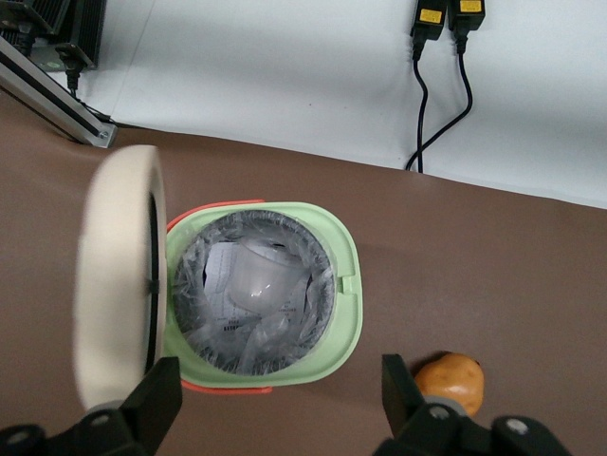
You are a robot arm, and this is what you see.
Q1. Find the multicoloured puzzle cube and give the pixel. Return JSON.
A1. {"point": null}

Q2. In this picture, how far from the camera is pixel [229, 318] in cm? Return JSON.
A2. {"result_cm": 30.4}

Q3. How far from the camera would you say pixel [320, 125] is in cm? Return JSON.
A3. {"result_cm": 53.7}

Q4. At which pixel can you see the lid, and how far away, in cm? Return JSON.
A4. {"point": [119, 285], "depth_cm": 20.0}

